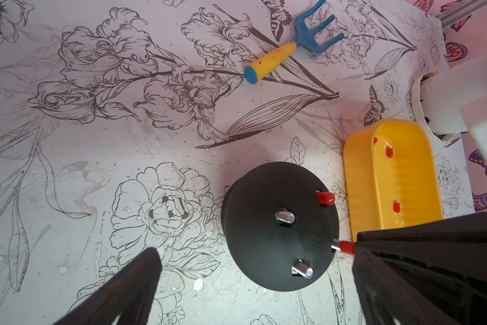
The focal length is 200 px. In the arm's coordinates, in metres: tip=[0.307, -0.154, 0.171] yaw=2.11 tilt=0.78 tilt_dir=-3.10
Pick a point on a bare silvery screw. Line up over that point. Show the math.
Bare silvery screw: at (299, 268)
Going straight down, the gripper lands at: (199, 219)
Gap right in the picture ≈ 0.058 m
Gap up in the picture ≈ -0.024 m
Picture right, in the arm's axes = (cos(yaw), sin(yaw)) = (cos(2.11), sin(2.11)) = (-0.513, 0.858)
Picture up, in the arm's axes = (-sin(yaw), cos(yaw)) = (-0.858, -0.513)
Move = gap right × picture right + gap up × picture up = 0.058 × (-0.513, 0.858) + (-0.024) × (-0.858, -0.513) = (-0.009, 0.062) m
New position = tip + move = (0.307, -0.154) + (-0.009, 0.062) = (0.298, -0.092) m
Distance to move = √((-0.009)² + 0.062²) = 0.063 m
Lined up before the move (within 0.02 m)? 0.063 ≥ 0.02, so no
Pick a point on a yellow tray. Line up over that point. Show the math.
Yellow tray: at (384, 181)
Going straight down, the gripper lands at: (199, 219)
Gap right in the picture ≈ 0.348 m
Gap up in the picture ≈ 0.048 m
Picture right, in the arm's axes = (cos(yaw), sin(yaw)) = (cos(2.11), sin(2.11)) = (-0.513, 0.858)
Picture up, in the arm's axes = (-sin(yaw), cos(yaw)) = (-0.858, -0.513)
Move = gap right × picture right + gap up × picture up = 0.348 × (-0.513, 0.858) + 0.048 × (-0.858, -0.513) = (-0.220, 0.274) m
New position = tip + move = (0.307, -0.154) + (-0.220, 0.274) = (0.087, 0.120) m
Distance to move = √((-0.220)² + 0.274²) = 0.351 m
Lined up before the move (within 0.02 m)? 0.351 ≥ 0.02, so no
